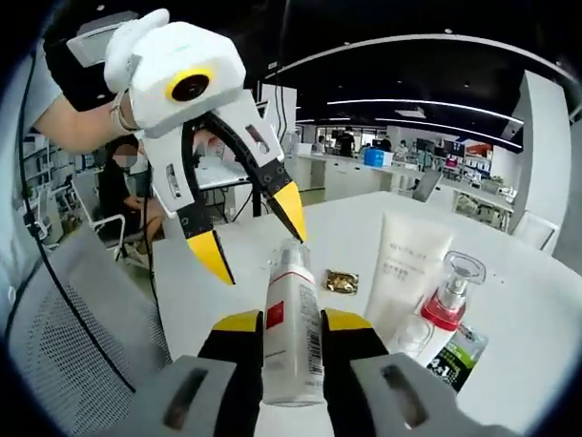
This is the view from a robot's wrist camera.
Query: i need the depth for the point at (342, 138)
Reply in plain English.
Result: Looking through the camera, the point at (342, 138) is about 4.58 m away.
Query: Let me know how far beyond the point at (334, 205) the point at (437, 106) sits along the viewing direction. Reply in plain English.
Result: Relative to the camera, the point at (437, 106) is deeper than the point at (334, 205) by 2.51 m.
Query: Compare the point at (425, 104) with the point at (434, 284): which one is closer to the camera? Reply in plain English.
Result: Looking at the point at (425, 104) and the point at (434, 284), what sits nearer the lens is the point at (434, 284).
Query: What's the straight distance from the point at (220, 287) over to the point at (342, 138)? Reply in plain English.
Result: The distance separating the point at (220, 287) and the point at (342, 138) is roughly 4.94 m.
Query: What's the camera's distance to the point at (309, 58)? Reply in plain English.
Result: In camera coordinates, the point at (309, 58) has a depth of 2.82 m.
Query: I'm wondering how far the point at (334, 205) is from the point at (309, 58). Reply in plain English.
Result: The Euclidean distance from the point at (309, 58) to the point at (334, 205) measures 3.53 m.
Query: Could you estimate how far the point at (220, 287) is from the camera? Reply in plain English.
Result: The scene depth at the point at (220, 287) is 0.32 m.
